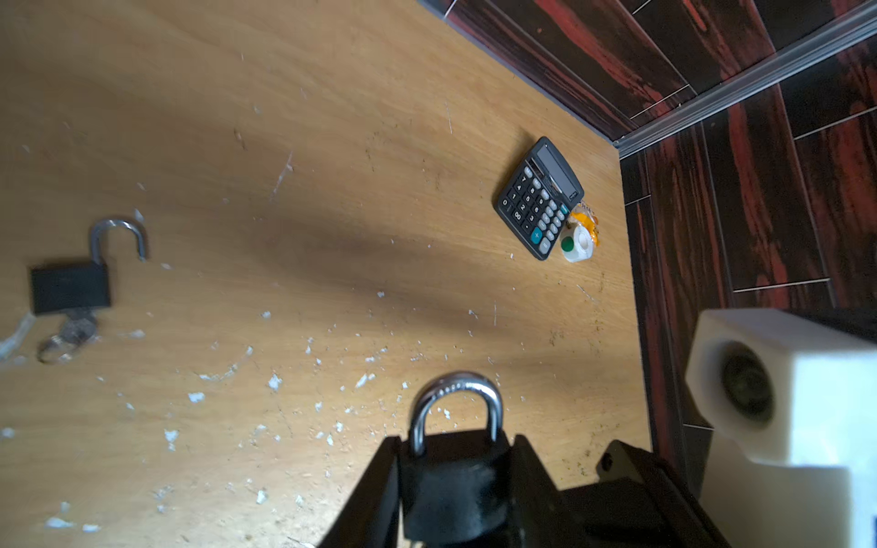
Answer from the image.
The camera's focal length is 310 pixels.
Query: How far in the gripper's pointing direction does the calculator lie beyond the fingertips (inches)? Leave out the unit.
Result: 16.2
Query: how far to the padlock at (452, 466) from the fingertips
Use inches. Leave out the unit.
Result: 0.6
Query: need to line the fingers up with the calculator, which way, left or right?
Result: right
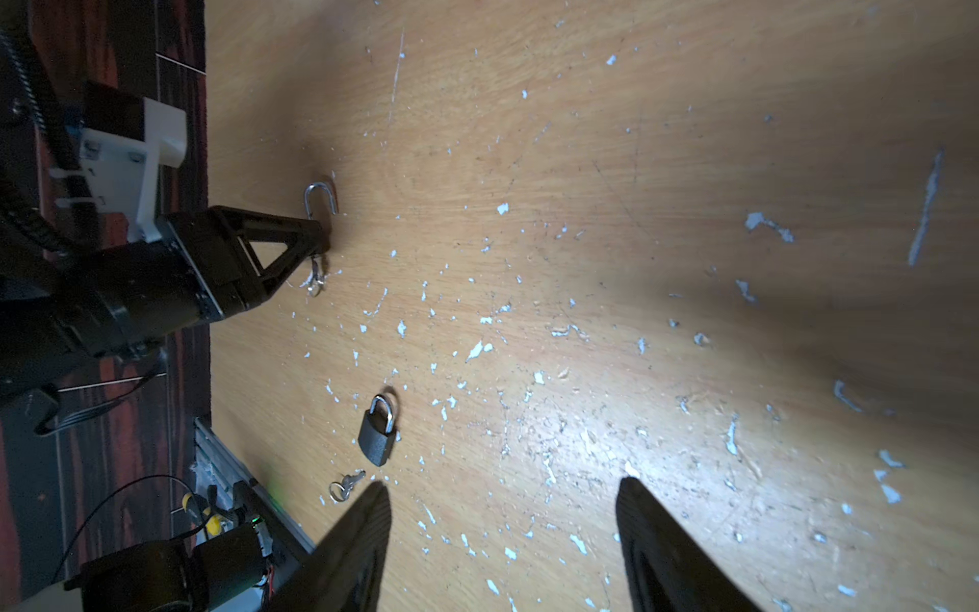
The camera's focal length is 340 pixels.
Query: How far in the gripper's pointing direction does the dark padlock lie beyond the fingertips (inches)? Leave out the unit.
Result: 5.1
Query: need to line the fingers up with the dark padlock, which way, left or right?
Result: left
